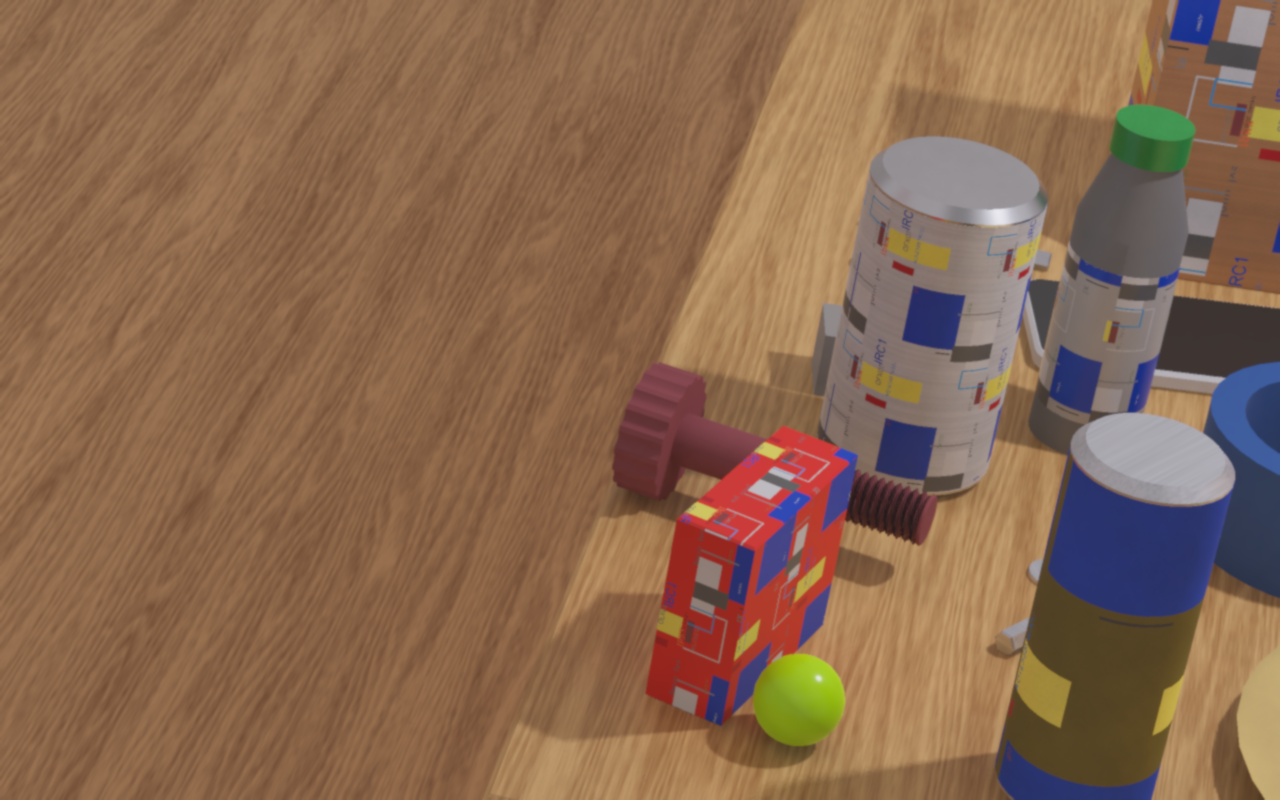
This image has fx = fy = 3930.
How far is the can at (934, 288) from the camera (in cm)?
145.0
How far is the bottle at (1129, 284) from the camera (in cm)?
147.4
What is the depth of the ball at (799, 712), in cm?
129.6
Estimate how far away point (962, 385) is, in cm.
143.8
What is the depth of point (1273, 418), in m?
1.495
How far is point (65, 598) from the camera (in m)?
2.479
